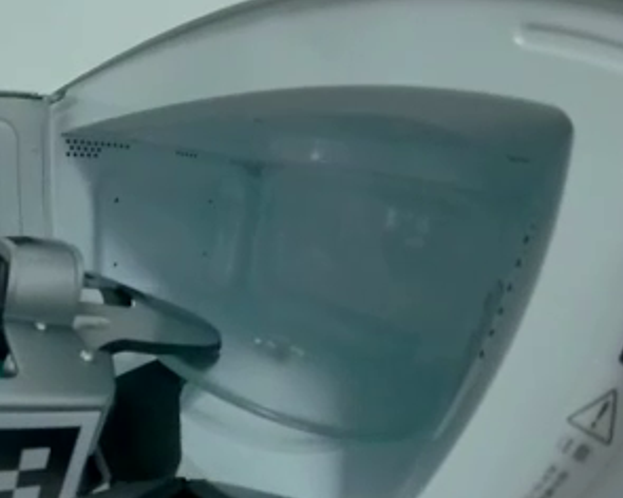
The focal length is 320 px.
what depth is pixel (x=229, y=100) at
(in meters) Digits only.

0.115

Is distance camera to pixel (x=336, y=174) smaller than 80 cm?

Yes.

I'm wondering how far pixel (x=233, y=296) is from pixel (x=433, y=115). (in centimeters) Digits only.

34.7

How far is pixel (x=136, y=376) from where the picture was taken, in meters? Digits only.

0.132

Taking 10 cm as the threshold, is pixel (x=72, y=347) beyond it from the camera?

No.

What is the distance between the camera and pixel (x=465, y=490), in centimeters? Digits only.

8.0

